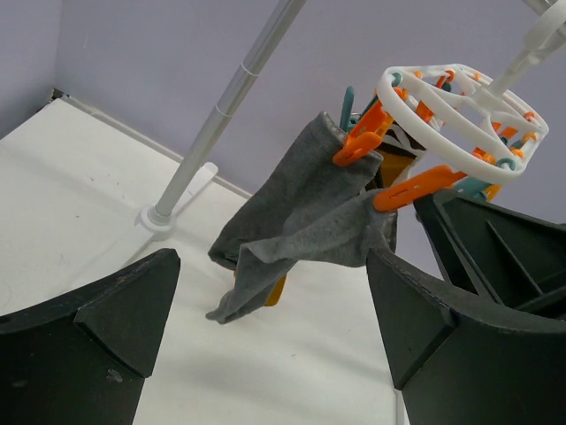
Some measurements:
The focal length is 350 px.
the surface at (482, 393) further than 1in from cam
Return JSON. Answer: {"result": true}
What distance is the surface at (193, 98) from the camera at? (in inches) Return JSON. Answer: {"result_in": 24.3}
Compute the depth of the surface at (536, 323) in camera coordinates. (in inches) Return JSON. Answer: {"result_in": 2.7}
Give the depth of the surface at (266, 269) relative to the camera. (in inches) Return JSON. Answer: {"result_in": 12.4}
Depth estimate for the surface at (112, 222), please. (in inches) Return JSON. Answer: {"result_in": 20.3}
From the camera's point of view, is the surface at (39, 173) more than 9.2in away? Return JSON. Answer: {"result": true}
